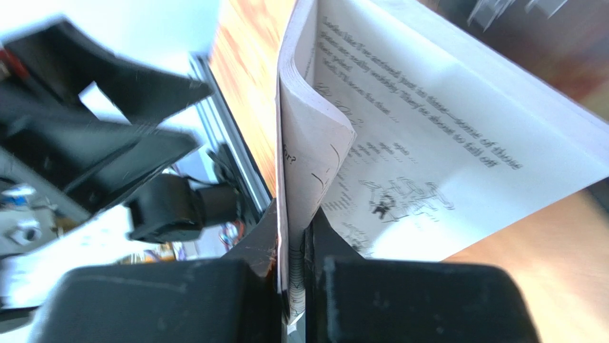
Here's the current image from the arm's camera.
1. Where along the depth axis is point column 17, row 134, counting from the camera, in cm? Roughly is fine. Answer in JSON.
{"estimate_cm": 16}
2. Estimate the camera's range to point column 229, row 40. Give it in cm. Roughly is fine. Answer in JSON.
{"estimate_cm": 45}
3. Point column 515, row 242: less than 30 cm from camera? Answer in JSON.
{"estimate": true}
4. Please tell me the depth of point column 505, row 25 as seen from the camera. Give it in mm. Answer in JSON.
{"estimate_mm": 155}
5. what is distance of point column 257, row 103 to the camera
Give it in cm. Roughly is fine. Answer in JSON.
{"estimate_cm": 40}
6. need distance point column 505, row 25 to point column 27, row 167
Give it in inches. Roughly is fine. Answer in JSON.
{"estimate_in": 10}
